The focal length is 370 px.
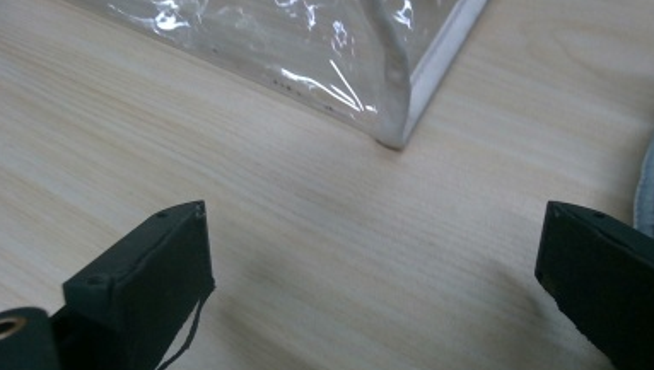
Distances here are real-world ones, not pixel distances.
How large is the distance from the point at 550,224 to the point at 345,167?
0.065 metres

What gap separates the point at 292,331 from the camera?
0.102m

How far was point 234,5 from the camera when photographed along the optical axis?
6.81 inches

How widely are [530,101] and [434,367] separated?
100 millimetres

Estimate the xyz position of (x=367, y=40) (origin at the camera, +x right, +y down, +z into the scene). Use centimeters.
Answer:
(1.7, -6.1, 15.6)

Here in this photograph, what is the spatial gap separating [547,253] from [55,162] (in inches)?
6.25

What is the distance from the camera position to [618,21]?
0.495ft

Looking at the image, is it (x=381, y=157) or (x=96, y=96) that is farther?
(x=96, y=96)

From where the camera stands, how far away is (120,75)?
0.511ft

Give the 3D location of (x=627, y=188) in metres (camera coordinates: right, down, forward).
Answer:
(0.096, 0.001, 0.114)

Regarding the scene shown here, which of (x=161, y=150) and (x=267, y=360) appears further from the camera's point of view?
(x=161, y=150)

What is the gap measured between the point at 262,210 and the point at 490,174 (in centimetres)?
7.6

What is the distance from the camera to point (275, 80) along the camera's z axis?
14.8cm

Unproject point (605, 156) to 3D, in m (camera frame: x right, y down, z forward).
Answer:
(0.093, -0.010, 0.120)

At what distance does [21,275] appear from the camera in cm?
11.6

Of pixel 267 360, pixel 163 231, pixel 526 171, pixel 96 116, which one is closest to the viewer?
pixel 163 231

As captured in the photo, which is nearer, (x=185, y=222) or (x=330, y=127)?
(x=185, y=222)

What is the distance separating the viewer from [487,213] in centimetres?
11.4

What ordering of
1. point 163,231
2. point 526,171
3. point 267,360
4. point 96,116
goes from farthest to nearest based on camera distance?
point 96,116, point 526,171, point 267,360, point 163,231

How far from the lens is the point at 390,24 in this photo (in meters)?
0.155

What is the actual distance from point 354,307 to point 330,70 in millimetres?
92

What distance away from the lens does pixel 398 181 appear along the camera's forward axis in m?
0.122

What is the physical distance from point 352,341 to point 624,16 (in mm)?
173
